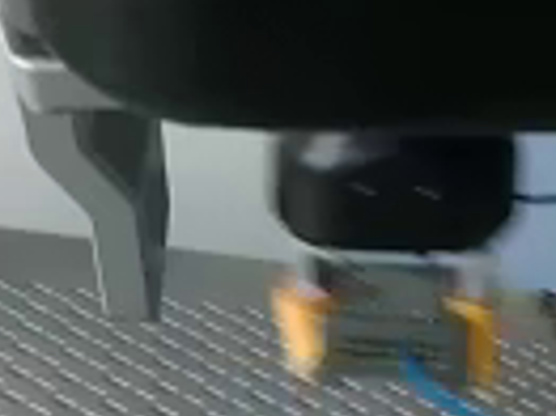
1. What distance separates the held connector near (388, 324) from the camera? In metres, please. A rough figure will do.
~0.38 m.
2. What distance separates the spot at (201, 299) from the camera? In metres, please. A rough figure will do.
~0.62 m.
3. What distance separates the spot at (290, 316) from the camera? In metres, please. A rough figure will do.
~0.39 m.
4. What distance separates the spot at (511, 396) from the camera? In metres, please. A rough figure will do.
~0.57 m.
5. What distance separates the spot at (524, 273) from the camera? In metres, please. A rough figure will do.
~0.72 m.
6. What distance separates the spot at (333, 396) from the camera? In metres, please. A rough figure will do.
~0.55 m.
